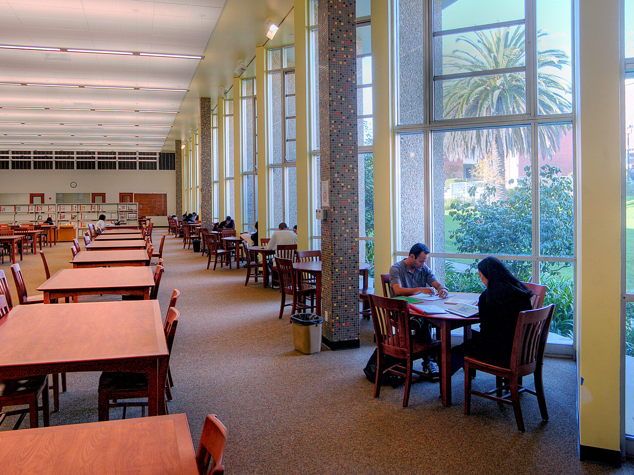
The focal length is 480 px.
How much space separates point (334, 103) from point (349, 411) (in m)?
2.93

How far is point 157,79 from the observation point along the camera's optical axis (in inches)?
457

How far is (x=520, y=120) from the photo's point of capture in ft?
15.5

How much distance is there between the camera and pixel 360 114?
677 centimetres

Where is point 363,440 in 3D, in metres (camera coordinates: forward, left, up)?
(2.91, -0.28, -1.24)

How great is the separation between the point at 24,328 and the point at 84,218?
20409 mm

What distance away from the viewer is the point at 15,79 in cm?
1110

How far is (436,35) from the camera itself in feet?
17.2

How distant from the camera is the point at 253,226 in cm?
1193

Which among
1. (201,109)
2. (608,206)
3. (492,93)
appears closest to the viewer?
(608,206)

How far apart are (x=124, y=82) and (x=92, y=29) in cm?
360

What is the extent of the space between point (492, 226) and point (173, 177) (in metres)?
27.4

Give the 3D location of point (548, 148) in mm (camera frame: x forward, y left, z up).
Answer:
(4662, -2238, 858)

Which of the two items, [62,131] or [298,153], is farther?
[62,131]

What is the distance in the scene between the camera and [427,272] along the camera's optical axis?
14.7ft

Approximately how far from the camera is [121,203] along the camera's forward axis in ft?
74.8

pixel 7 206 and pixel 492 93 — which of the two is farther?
pixel 7 206

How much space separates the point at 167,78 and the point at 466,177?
8.89 metres

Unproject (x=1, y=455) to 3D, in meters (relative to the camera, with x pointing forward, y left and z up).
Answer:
(1.40, 0.93, -0.64)

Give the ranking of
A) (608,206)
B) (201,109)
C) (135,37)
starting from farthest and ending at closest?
(201,109) > (135,37) > (608,206)

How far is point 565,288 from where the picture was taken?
459cm

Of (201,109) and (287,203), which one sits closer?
(287,203)

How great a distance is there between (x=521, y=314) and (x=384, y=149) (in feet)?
10.0
